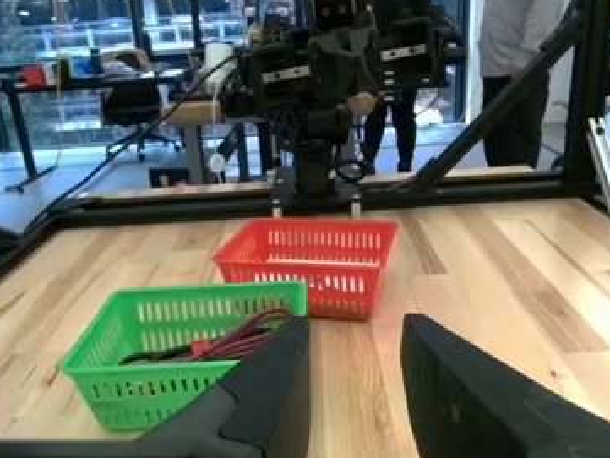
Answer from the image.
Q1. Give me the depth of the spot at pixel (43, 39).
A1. 405.4cm.

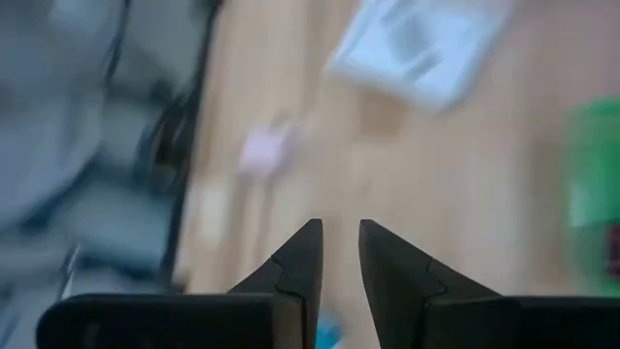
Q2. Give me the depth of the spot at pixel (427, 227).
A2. 25.6cm.

